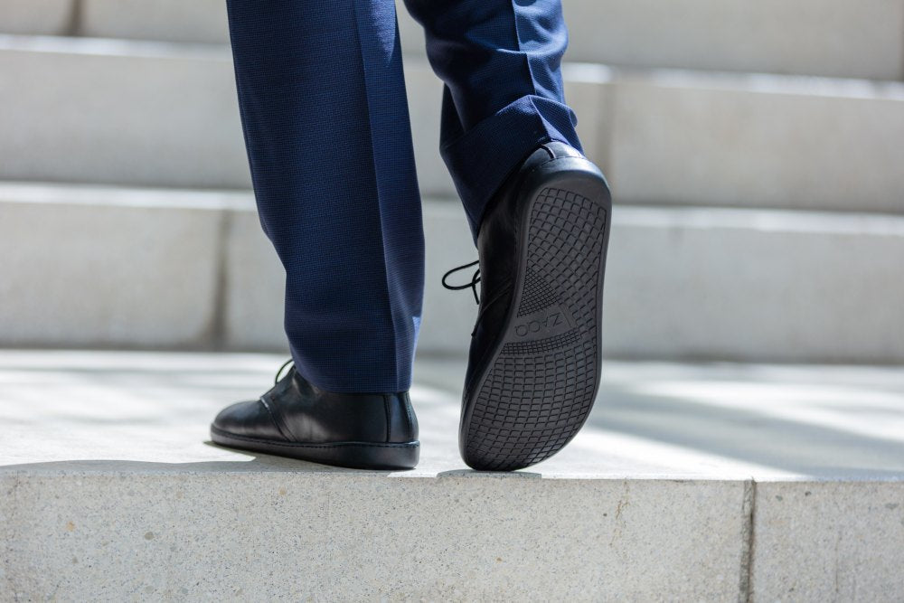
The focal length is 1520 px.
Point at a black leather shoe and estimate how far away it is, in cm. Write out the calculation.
Location: (536, 313)
Edge pixels: (512, 467), (563, 145)
Size in the image = √((563 − 512)² + (467 − 145)²) = 326 px
Real size ≈ 27.0 cm
Depth = focal length × real size ÷ size in the image = 1520 × 27.0 ÷ 326 = 125.9 cm
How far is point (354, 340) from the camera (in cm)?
133.2
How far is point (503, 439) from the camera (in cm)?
129.0
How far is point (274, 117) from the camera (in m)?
1.314
